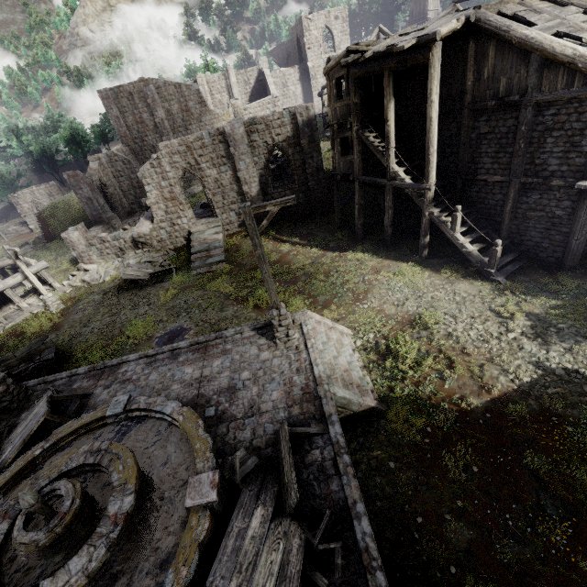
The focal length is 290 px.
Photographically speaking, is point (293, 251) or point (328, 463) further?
point (293, 251)

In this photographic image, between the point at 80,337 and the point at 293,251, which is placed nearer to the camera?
the point at 80,337

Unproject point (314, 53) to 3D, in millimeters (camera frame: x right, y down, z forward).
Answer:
(2674, -31079, 38031)

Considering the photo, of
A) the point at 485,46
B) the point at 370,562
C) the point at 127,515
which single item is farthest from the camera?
the point at 485,46

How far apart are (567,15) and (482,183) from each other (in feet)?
21.2

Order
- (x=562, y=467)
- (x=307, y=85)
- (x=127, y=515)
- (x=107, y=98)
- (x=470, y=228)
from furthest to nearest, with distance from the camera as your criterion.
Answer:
(x=307, y=85) → (x=107, y=98) → (x=470, y=228) → (x=562, y=467) → (x=127, y=515)

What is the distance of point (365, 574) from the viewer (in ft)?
16.4

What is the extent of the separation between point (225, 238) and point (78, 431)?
17202 millimetres

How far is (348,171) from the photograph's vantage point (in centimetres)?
1781

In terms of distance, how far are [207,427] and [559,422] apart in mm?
9437

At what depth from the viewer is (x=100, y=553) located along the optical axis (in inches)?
204

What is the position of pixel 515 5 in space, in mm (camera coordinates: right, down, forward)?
(8862, -11504, 11742)

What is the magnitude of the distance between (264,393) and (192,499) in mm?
3265

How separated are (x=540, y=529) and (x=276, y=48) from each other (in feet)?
214

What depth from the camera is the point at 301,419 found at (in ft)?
25.3

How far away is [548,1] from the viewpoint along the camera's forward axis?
492 inches

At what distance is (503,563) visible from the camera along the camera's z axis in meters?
5.88

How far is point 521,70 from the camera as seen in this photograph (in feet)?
35.7

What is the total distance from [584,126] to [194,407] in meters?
16.0

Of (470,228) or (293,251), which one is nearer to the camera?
(470,228)

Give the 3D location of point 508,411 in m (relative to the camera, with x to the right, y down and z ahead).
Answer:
(6.06, 3.32, 8.27)

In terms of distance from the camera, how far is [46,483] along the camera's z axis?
21.4 feet

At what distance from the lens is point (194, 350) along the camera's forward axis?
432 inches
